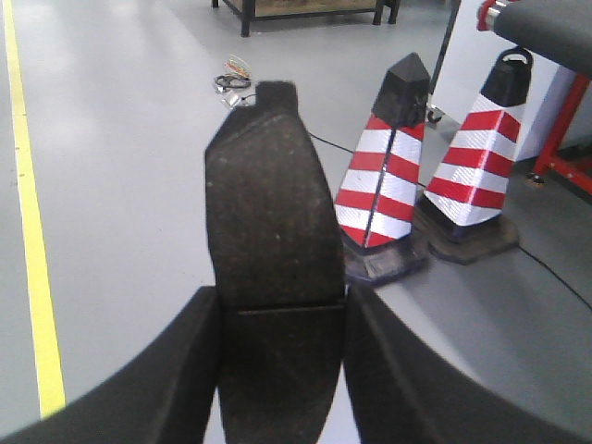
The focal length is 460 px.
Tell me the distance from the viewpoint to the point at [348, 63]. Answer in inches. 111.2 in.
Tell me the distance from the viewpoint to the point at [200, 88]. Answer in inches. 94.7 in.
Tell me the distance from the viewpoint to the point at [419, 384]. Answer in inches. 2.9 in.
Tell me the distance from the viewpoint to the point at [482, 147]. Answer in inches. 56.2 in.
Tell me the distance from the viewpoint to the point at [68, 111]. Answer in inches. 83.7 in.
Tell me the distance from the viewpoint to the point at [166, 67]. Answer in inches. 101.2 in.
